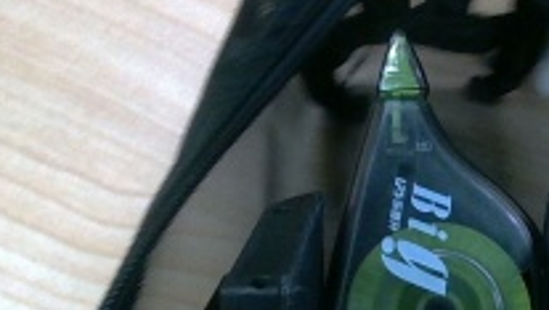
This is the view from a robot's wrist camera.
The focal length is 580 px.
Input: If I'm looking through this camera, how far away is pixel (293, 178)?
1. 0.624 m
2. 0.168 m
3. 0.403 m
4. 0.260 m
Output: 2
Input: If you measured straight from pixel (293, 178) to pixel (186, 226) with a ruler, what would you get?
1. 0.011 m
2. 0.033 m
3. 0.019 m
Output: 2
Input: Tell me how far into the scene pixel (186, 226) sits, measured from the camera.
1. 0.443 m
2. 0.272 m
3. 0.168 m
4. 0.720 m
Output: 3
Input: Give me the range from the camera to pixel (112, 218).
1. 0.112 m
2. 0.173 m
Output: 2
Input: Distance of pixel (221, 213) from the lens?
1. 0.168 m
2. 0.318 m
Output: 1
